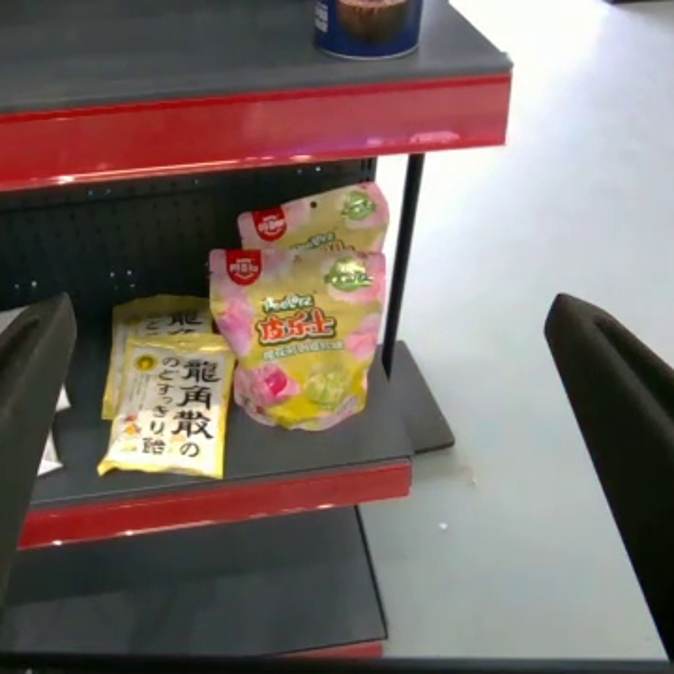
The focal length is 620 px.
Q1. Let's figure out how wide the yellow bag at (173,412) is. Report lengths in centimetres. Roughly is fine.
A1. 12 centimetres

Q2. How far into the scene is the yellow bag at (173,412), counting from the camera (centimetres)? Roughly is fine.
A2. 69 centimetres

